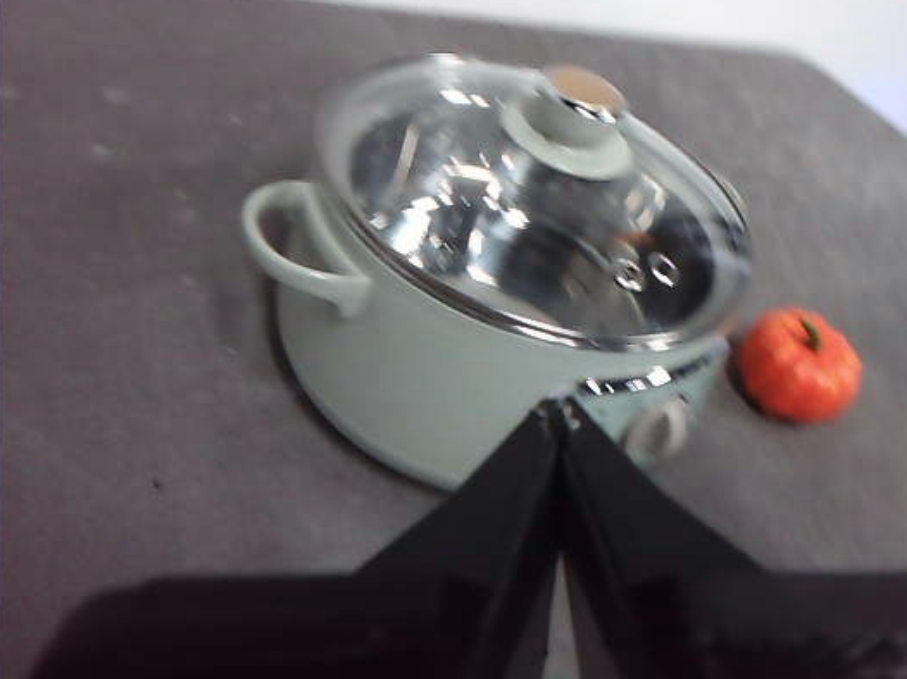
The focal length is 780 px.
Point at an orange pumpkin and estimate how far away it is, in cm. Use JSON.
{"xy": [799, 367], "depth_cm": 51.8}
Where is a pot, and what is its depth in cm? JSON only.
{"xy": [444, 171], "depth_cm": 48.6}
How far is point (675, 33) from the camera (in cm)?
112.3
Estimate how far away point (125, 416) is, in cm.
38.7
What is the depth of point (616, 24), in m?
1.067
